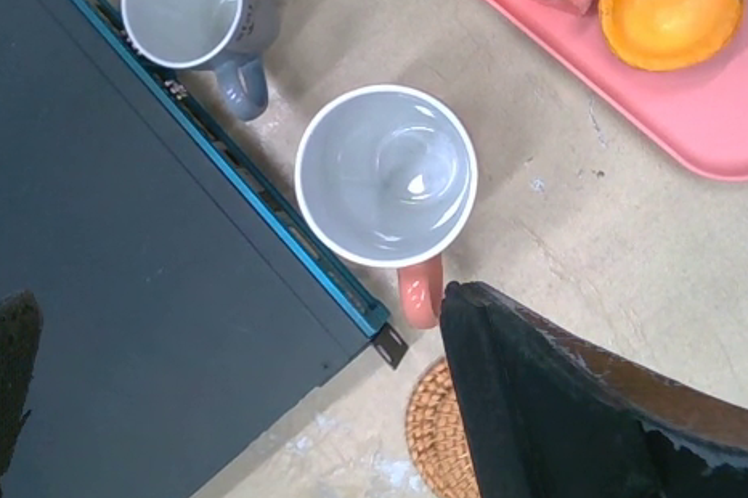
1. To align with the stationary gripper, must the pink tray near (734, 111) move right? Return a boolean.
False
2. Along the camera's axes, how far is it from the pink tray near (734, 111) to the small grey mug near (199, 15) in each of left/right, up/down and forward/back?
Left by 27.0 cm, up by 5.1 cm, forward by 1.3 cm.
